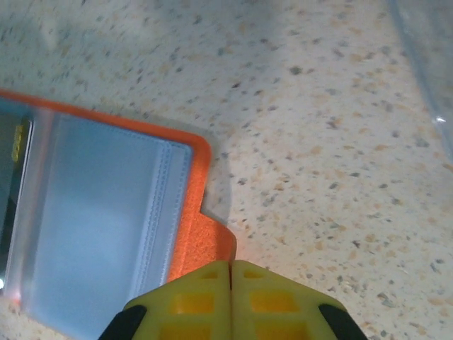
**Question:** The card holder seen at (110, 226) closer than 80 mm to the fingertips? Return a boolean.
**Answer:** true

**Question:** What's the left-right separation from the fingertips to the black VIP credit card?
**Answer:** Looks like 103 mm to the left.

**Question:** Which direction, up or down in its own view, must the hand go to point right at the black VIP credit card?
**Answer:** Up, in the camera frame.

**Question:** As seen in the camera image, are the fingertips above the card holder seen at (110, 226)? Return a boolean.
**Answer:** False.

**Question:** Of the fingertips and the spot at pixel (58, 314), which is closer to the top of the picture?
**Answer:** The fingertips are nearer the top of the picture than the spot at pixel (58, 314).

